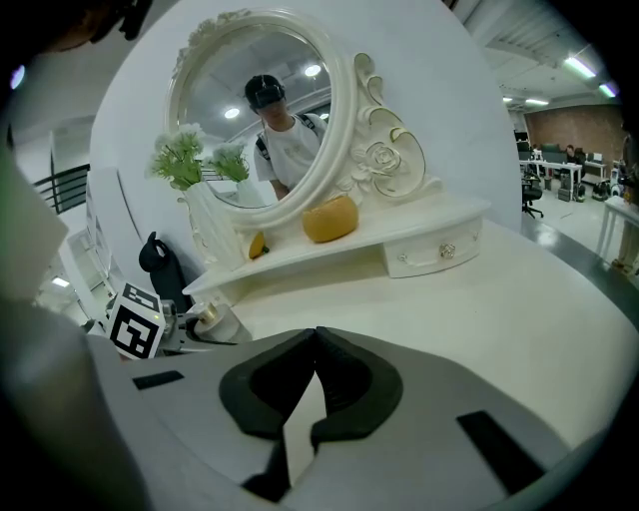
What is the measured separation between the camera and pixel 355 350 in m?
0.073

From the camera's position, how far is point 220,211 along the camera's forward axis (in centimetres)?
28.7

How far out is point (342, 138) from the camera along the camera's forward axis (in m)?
0.237

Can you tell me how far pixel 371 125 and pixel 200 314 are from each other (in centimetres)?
42.3

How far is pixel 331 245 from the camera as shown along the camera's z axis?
231 millimetres

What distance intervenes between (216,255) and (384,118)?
450 millimetres

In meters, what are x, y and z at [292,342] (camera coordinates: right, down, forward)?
(-0.017, 0.055, 0.084)

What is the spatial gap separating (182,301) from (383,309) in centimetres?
80.8

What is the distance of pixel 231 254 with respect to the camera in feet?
0.997

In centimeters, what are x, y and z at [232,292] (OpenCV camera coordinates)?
(-23.2, 10.6, 36.2)

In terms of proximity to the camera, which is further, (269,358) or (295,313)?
(295,313)

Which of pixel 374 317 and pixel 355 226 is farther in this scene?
pixel 355 226

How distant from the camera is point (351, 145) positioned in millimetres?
246

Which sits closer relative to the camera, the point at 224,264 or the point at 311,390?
the point at 311,390

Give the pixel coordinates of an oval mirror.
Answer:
(262, 120)

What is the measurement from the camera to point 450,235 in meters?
0.171

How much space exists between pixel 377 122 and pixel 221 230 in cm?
37.8

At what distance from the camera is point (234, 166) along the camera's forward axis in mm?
388
